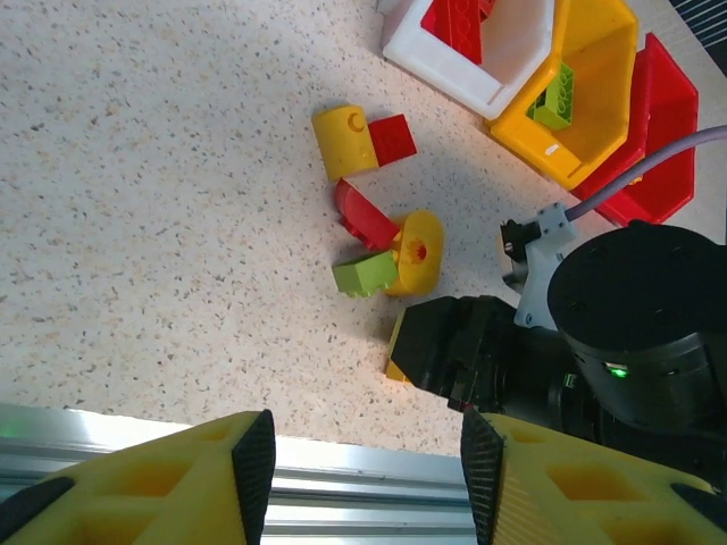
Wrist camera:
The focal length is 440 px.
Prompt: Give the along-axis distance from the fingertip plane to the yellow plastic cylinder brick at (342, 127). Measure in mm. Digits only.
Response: 241

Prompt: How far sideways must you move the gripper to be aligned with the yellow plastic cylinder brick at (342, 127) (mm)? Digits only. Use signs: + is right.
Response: -20

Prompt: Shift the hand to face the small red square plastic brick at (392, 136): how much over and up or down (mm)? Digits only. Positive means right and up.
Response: (15, 14)

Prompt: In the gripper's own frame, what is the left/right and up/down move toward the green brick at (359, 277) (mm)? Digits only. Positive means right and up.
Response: (-7, -63)

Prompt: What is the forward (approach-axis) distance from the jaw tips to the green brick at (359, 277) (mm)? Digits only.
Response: 190

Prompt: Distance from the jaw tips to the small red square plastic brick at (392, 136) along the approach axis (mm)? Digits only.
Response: 267

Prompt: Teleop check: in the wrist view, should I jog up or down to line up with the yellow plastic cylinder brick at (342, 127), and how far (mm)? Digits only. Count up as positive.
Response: 24

